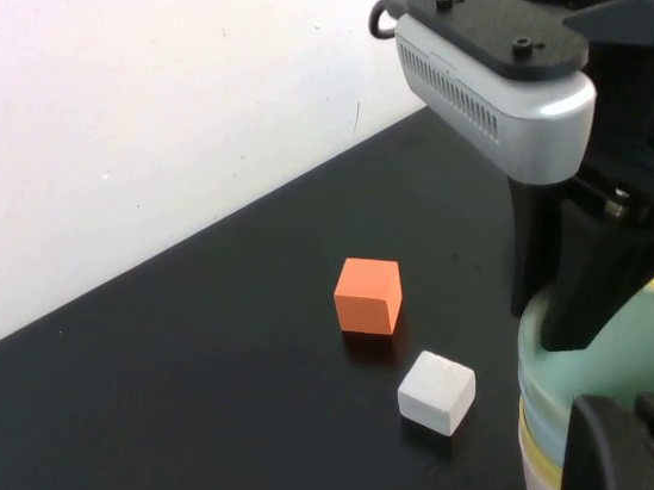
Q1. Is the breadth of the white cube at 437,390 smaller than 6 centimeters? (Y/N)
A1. Y

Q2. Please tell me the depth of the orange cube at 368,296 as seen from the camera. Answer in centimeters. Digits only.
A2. 46.7

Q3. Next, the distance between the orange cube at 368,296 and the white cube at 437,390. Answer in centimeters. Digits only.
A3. 8.1

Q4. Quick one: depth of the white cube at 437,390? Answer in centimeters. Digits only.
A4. 41.8

